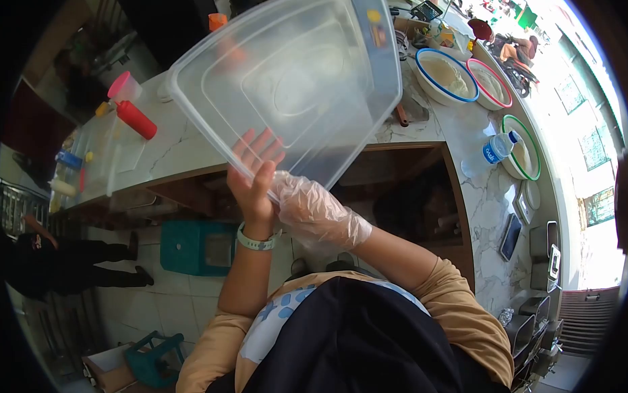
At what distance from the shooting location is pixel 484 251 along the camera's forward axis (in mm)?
461

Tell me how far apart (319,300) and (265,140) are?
229mm

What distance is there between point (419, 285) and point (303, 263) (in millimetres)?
998

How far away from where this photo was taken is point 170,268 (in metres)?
0.810

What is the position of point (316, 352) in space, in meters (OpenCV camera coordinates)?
(0.002, 0.149, 0.157)

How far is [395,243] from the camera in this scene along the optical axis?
0.943ft

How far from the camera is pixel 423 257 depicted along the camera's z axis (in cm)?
28.1

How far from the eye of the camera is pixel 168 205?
2.500 feet

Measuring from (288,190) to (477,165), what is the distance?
630 mm

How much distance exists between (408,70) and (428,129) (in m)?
0.274

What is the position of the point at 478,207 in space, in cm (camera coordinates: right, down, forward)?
(51.3, 3.1, 49.8)

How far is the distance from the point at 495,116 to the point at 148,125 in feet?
4.421

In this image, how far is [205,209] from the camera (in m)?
0.984

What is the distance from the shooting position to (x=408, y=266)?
27.6cm

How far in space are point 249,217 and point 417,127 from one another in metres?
0.561

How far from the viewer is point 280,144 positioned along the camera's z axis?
12.27 inches

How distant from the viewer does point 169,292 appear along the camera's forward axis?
1.147 meters

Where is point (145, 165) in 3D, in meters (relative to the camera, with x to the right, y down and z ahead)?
(-0.594, -0.114, 0.552)
